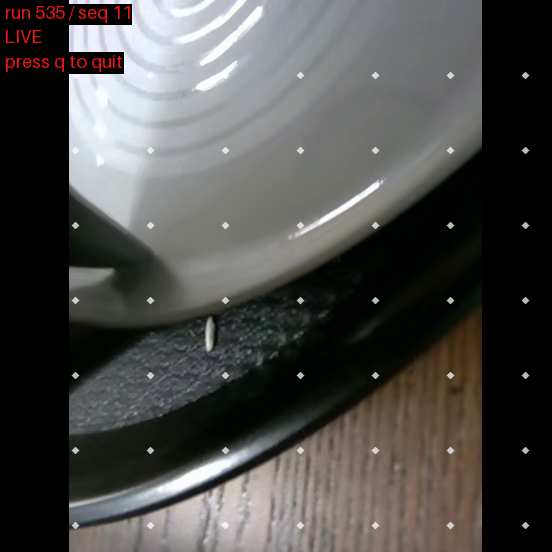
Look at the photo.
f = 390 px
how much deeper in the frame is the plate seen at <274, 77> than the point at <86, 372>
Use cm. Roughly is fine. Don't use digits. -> three centimetres
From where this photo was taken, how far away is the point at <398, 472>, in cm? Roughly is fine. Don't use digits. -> seven centimetres
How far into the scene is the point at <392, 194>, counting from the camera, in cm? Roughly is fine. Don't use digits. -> seven centimetres
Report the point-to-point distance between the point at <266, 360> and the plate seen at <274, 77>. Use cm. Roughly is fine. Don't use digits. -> six centimetres
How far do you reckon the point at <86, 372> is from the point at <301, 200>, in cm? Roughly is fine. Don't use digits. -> five centimetres
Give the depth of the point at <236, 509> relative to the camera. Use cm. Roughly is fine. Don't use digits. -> eight centimetres
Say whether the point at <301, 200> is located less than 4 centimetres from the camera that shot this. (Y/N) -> N
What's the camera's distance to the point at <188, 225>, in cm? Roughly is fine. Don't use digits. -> nine centimetres
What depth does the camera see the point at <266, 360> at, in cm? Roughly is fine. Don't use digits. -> eight centimetres
